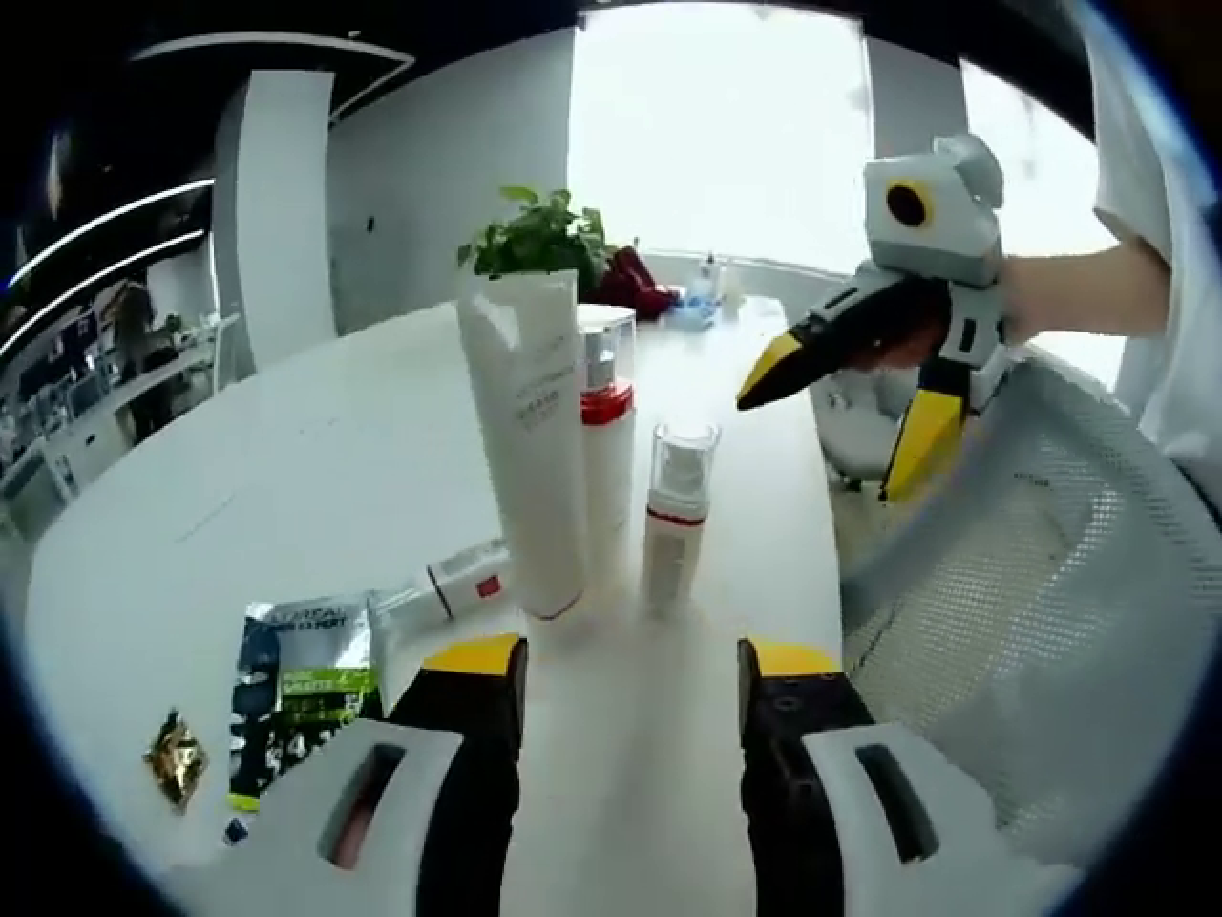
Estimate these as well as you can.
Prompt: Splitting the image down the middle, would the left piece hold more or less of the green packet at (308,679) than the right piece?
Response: more

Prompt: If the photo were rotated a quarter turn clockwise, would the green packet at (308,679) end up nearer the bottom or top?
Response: top

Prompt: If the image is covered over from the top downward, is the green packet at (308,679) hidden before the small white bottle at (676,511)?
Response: no

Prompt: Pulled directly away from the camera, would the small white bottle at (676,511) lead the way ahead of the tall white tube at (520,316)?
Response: yes

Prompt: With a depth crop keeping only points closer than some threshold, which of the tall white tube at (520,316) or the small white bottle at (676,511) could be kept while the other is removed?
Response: the tall white tube

